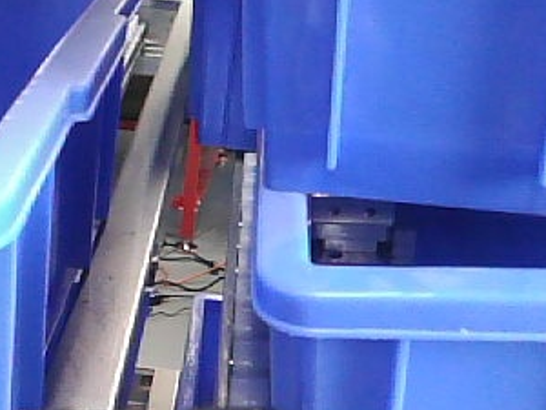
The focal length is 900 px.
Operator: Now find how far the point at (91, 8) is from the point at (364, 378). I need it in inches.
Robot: 10.1 inches
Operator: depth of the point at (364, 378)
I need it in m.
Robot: 0.278 metres
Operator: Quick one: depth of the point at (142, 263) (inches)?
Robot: 20.0 inches
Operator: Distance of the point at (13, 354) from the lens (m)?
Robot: 0.341 metres
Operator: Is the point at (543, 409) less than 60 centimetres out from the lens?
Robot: yes
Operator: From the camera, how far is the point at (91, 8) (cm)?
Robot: 44.7 centimetres
